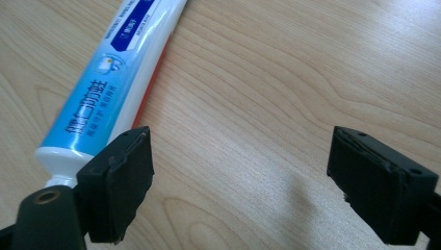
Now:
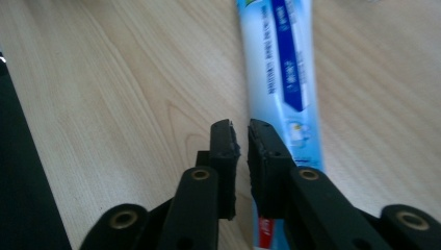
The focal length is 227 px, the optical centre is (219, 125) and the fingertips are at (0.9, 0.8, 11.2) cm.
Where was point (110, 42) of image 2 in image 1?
out of view
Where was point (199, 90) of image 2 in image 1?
[69, 70]
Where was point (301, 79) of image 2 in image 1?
[137, 31]
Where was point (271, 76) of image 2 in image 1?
[114, 28]
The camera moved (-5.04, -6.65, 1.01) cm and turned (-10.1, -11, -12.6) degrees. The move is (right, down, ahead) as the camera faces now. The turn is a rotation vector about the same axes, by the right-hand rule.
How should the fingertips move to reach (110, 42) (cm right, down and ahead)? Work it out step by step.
In image 1: out of view, so can't triangulate
Depth ≈ 19.3 cm
Right of the camera ≈ -9.4 cm
Down from the camera ≈ -7.2 cm
Offset = (right, down, depth) − fingertips = (-9.4, -7.2, 19.3) − (0.9, 0.8, 11.2) = (-10.3, -8.0, 8.1) cm
Between the fingers? no
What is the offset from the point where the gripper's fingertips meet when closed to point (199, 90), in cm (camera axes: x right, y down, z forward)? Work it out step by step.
In image 1: (69, 70)
Lens distortion: small
With the camera's turn undone = (69, 70) rotated by (10.1, 11, 12.6) degrees = (136, 6)
Disparity in y = 6 − 90 = -84 px
Pixels from centre = 6 − 125 = -119 px
Depth = (focal length × move down − pixels from centre × move ahead) ÷ disparity = (227 × (-6.65) − (-119) × 1.01) ÷ (-84) = (-1509.55 − (-120.19)) ÷ (-84) = -1389.36 ÷ (-84) = 16.5 cm
Right of the camera = (x − centre x) × depth ÷ focal length = (199 − 219) × 16.5 ÷ 227 = -1.5 cm
Down from the camera = (y − centre y) × depth ÷ focal length = (90 − 125) × 16.5 ÷ 227 = -2.5 cm
Offset = (right, down, depth) − fingertips = (-1.5, -2.5, 16.5) − (0.9, 0.8, 11.2) = (-2.4, -3.3, 5.3) cm
Between the fingers? no
